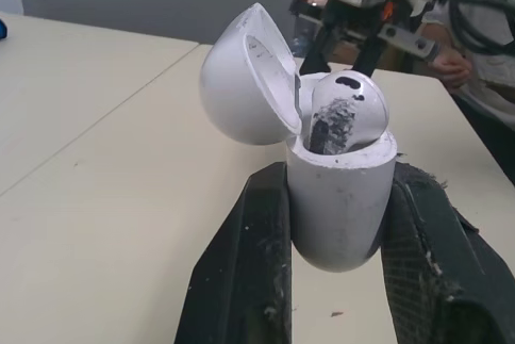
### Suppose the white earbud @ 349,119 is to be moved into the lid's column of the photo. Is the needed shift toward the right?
No

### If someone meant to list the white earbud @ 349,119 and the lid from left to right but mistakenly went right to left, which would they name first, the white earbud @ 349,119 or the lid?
The white earbud

